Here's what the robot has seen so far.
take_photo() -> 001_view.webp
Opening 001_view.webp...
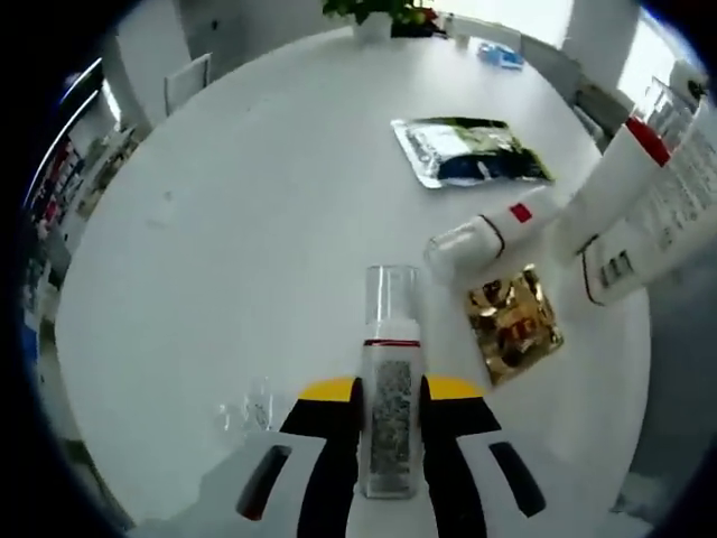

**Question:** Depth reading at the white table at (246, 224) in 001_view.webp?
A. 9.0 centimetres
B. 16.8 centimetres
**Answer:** B

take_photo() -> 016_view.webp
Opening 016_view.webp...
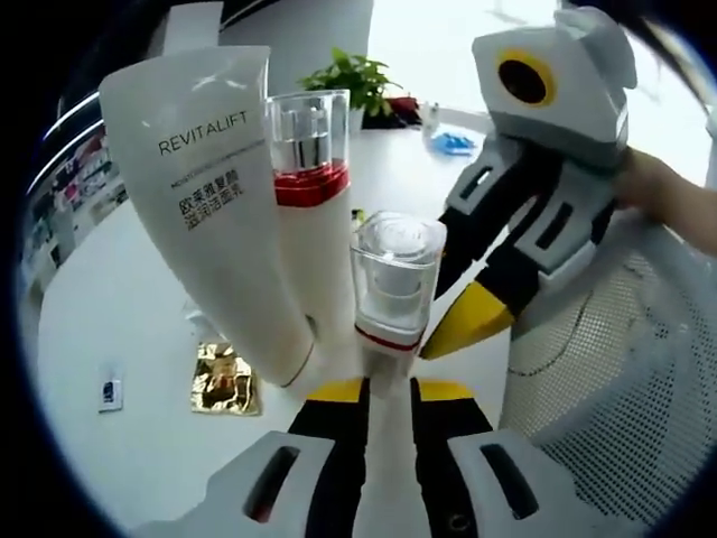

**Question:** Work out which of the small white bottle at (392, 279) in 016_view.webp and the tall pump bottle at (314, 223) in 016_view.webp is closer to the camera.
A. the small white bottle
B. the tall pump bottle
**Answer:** A

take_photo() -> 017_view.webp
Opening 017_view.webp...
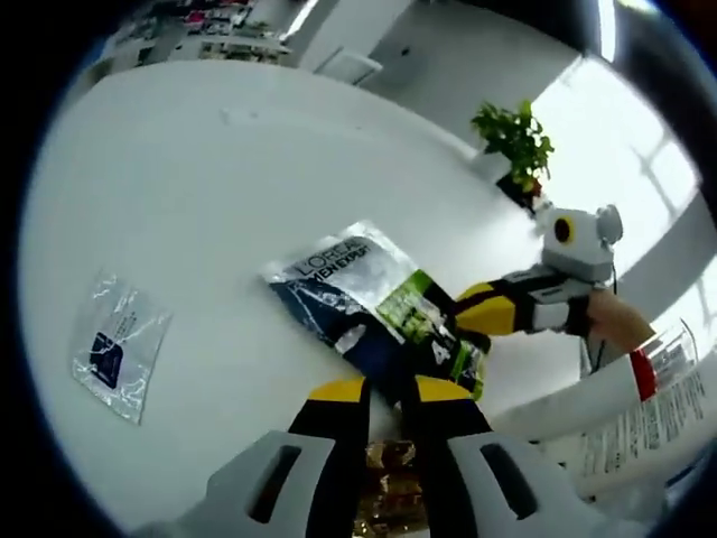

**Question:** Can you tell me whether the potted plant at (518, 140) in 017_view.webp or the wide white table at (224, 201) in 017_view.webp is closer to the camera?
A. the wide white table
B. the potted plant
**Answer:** A

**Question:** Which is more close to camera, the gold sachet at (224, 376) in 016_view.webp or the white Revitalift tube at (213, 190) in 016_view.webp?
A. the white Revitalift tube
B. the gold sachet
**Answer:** A

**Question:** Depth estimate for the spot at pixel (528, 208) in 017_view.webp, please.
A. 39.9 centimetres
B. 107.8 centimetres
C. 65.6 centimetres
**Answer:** B

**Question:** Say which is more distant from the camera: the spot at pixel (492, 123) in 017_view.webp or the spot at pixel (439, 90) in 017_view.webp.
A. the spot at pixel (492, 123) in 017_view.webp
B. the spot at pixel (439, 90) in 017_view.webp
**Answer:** B

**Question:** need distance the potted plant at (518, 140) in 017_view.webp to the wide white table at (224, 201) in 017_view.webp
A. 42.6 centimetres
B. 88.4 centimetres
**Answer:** B

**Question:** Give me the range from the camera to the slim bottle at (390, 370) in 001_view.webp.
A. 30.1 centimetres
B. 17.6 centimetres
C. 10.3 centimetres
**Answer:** C

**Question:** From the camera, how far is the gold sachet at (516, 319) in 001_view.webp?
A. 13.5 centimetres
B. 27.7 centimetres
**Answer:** A

